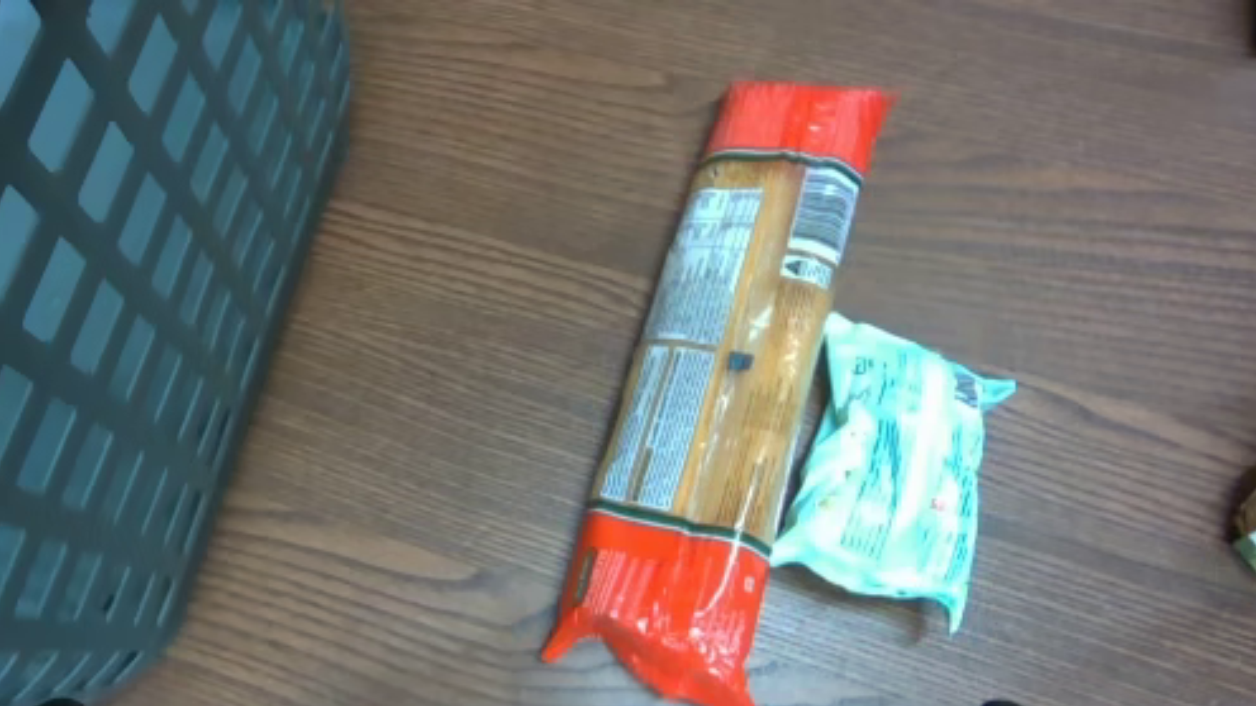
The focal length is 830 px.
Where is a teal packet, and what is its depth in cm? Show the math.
Position in the image: (879, 530)
Edge pixels: (811, 454), (976, 492)
Span in the image = √((976 − 811)² + (492 − 454)²) = 169 px
Real span ≈ 6.6 cm
Depth = focal length × real span / span in the image = 830 × 6.6 / 169 = 32.4 cm
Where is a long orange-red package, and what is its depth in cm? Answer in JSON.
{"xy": [672, 557], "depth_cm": 32.9}
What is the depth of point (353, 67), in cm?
45.2
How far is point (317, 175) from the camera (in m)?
0.39
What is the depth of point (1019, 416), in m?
0.37
